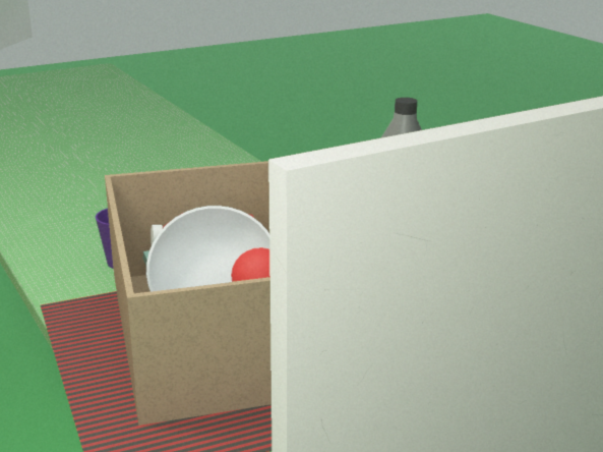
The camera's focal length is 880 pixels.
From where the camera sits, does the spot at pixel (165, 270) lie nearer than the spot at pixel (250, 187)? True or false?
True
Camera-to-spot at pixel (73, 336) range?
Its depth is about 120 cm.
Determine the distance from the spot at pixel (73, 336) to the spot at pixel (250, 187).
Best guess: 35 cm.
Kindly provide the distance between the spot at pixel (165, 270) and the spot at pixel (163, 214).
Close to 19 cm.
